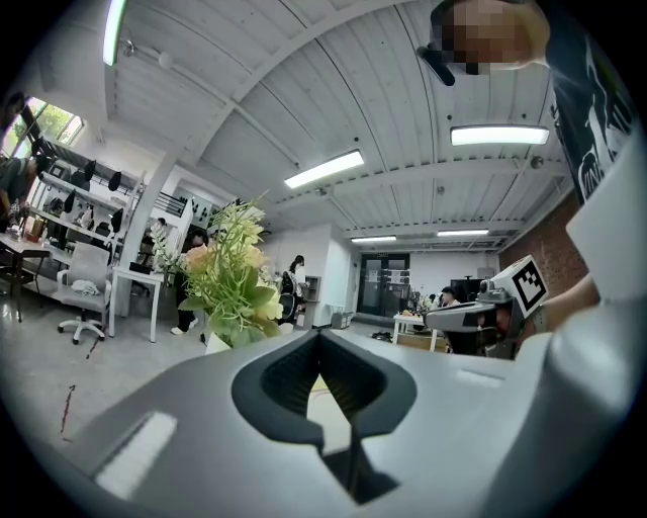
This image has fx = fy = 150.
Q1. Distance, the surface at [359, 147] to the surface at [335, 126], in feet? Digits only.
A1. 1.5

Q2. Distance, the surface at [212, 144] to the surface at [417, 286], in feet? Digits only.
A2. 21.4

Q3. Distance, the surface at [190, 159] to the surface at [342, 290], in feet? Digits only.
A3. 16.5

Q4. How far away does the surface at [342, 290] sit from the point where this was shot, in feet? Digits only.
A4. 15.6

